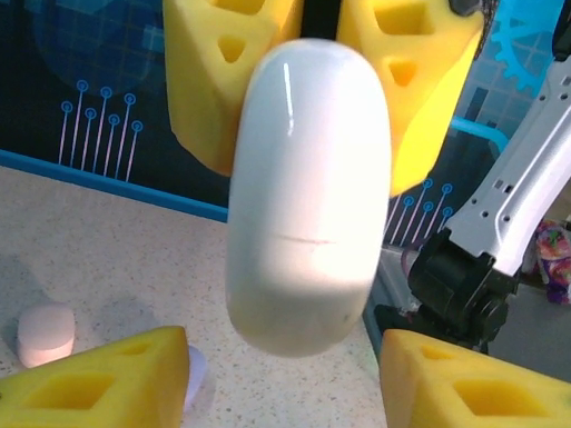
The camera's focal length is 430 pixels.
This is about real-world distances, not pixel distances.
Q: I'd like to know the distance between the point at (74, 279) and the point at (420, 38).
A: 17.5 inches
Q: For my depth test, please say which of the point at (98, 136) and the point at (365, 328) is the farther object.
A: the point at (98, 136)
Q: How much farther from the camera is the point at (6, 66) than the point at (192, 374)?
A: 11.3 inches
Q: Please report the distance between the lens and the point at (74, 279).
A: 17.3 inches
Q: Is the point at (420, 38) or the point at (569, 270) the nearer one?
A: the point at (420, 38)
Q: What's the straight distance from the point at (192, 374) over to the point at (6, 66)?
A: 22.4 inches
